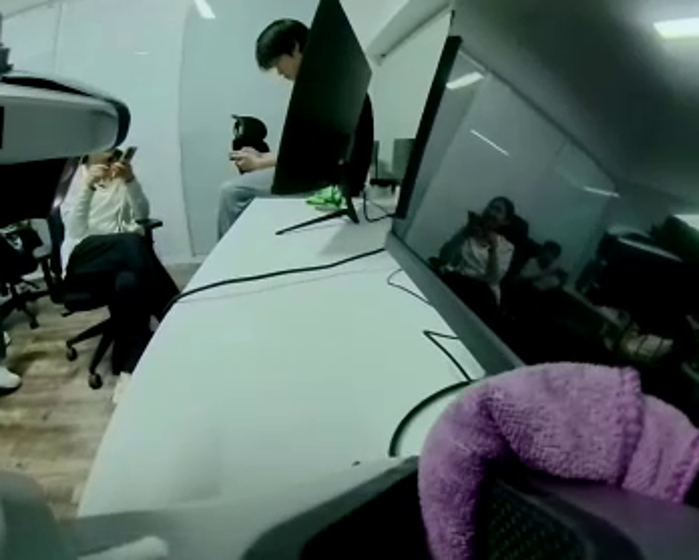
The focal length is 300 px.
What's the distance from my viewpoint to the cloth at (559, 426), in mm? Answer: 63 mm
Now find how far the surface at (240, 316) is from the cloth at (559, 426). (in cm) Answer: 39.5 cm
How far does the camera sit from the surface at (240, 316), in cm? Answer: 40.5 cm
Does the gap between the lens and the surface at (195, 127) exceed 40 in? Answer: yes
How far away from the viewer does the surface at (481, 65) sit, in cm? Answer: 16.7 cm
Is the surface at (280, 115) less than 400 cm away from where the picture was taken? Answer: yes
